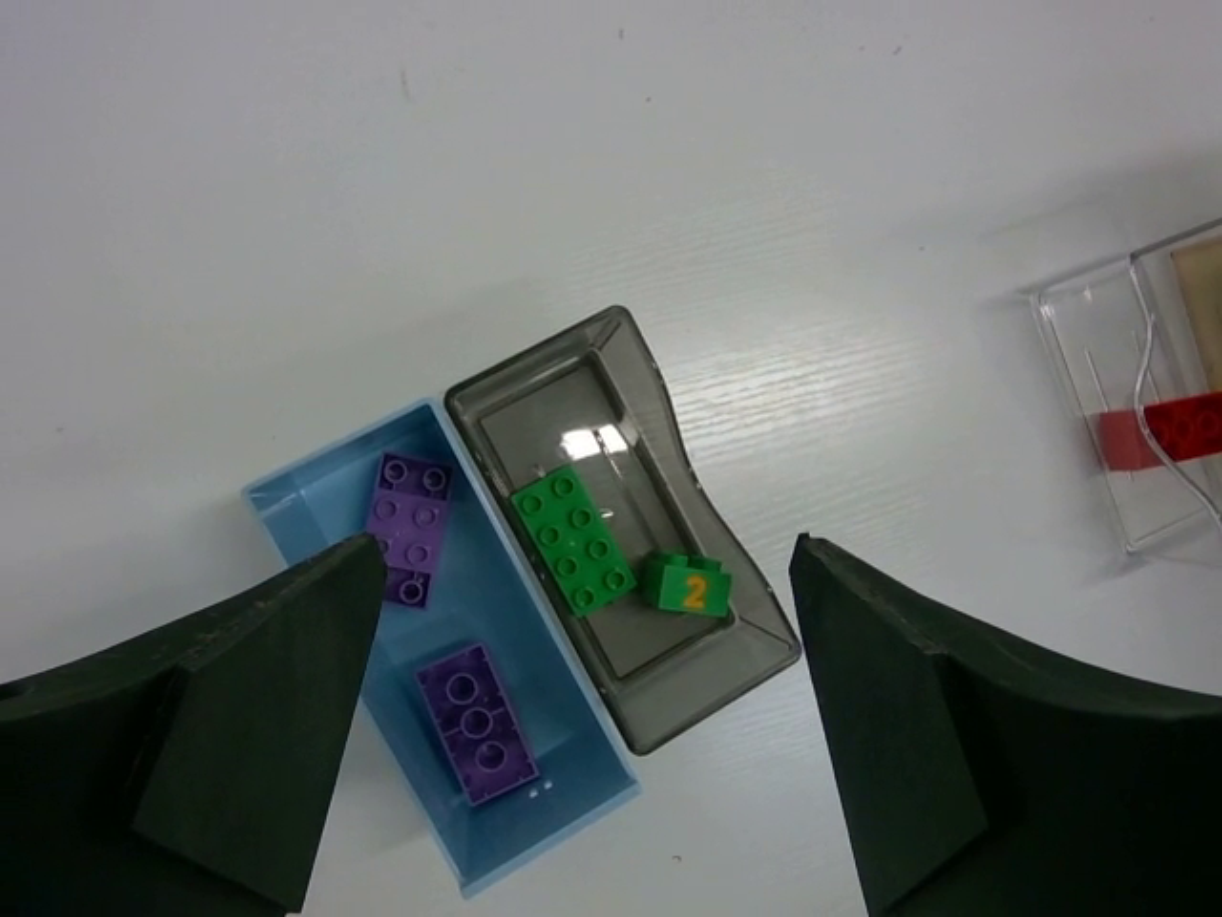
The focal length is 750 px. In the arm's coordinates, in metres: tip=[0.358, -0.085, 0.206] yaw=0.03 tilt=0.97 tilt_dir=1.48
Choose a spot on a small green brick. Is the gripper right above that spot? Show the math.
Small green brick: pixel (558, 511)
Going straight down, the gripper lands at: (531, 538)
Error right in the image ≈ 0.012 m
Error up in the image ≈ 0.013 m
Image right, in the arm's axes = (cos(yaw), sin(yaw)) = (cos(0.03), sin(0.03)) = (1.000, 0.030)
Image up, in the arm's axes = (-sin(yaw), cos(yaw)) = (-0.030, 1.000)
Move = error right * image right + error up * image up = 0.012 * (1.000, 0.030) + 0.013 * (-0.030, 1.000) = (0.012, 0.013) m
New position = tip + move = (0.358, -0.085) + (0.012, 0.013) = (0.370, -0.072) m
Distance to move = sqrt(0.012^2 + 0.013^2) = 0.018 m
Lined up (within 0.02 m)? 0.018 < 0.02, so yes
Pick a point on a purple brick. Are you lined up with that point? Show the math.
Purple brick: pixel (464, 696)
Going straight down, the gripper lands at: (531, 538)
Error right in the image ≈ -0.028 m
Error up in the image ≈ -0.064 m
Image right, in the arm's axes = (cos(yaw), sin(yaw)) = (cos(0.03), sin(0.03)) = (1.000, 0.030)
Image up, in the arm's axes = (-sin(yaw), cos(yaw)) = (-0.030, 1.000)
Move = error right * image right + error up * image up = -0.028 * (1.000, 0.030) + (-0.064) * (-0.030, 1.000) = (-0.026, -0.065) m
New position = tip + move = (0.358, -0.085) + (-0.026, -0.065) = (0.332, -0.150) m
Distance to move = sqrt((-0.026)^2 + (-0.065)^2) = 0.070 m
Lined up (within 0.02 m)? 0.070 >= 0.02, so no
